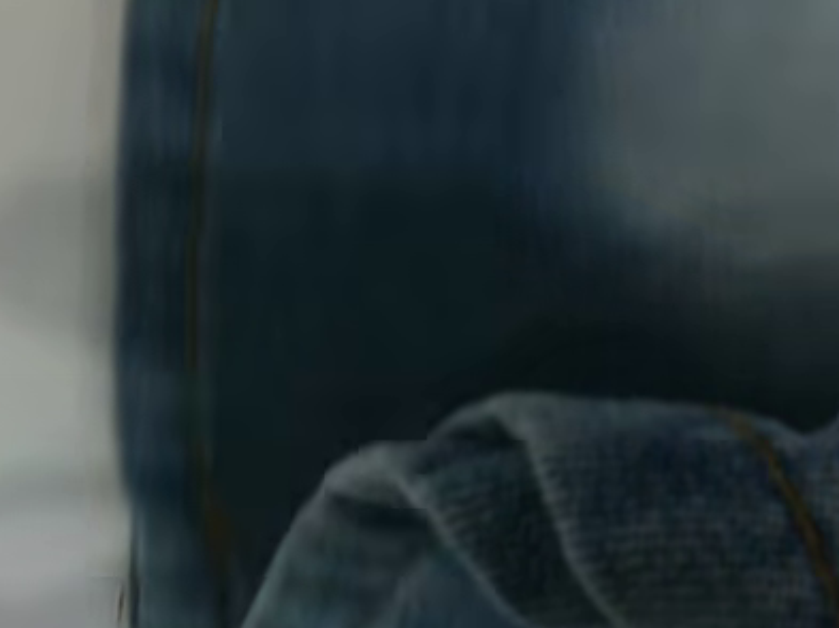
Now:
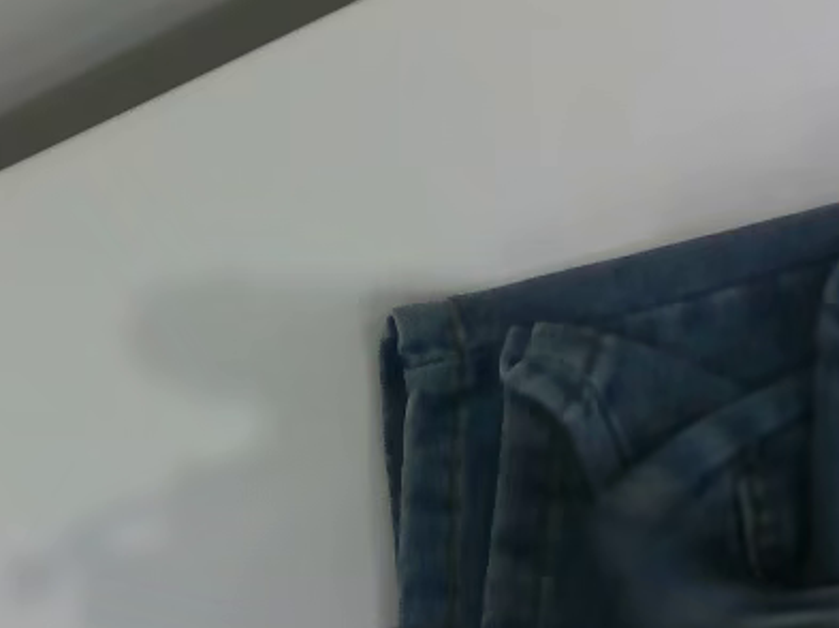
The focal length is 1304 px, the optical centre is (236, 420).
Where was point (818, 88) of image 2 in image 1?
out of view
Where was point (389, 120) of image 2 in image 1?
out of view
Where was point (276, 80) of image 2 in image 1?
out of view
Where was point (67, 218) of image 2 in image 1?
out of view
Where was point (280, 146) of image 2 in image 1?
out of view
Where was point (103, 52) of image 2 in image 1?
out of view
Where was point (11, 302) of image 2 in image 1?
out of view
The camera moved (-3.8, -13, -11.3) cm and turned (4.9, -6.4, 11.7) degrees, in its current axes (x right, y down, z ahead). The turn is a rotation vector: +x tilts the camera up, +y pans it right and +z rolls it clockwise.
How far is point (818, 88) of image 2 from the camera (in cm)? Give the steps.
In image 1: out of view, so can't triangulate
Depth by eye ≈ 34.3 cm
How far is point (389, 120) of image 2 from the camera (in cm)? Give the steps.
In image 1: out of view, so can't triangulate
Depth by eye ≈ 35.5 cm
